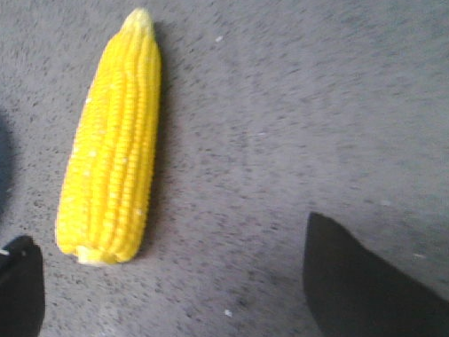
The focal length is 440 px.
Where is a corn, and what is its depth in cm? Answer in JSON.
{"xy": [104, 199], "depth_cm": 24.0}
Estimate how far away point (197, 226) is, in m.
0.270
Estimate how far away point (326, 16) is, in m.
0.318
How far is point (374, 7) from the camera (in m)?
0.313
